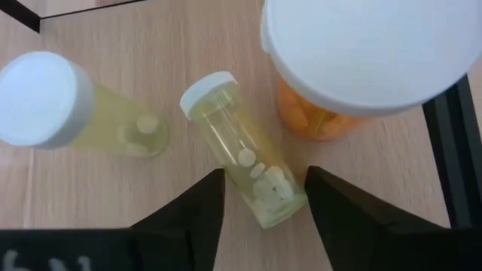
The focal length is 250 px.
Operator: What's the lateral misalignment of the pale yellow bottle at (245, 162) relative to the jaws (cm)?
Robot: 1.0 cm left
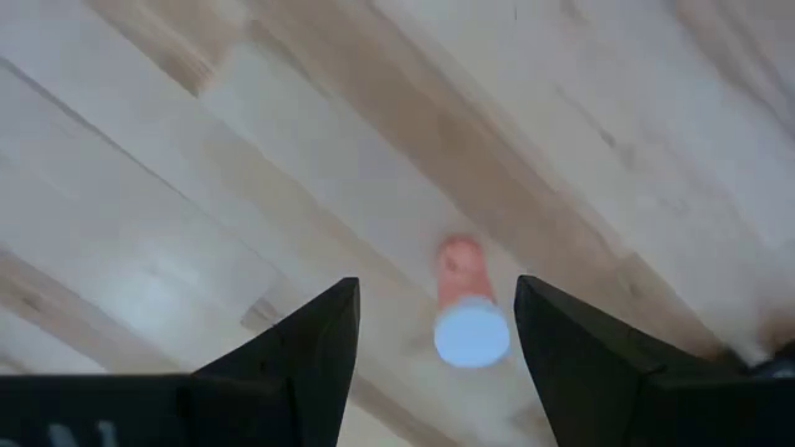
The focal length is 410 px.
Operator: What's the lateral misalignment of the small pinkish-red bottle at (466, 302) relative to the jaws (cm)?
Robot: 1.2 cm right
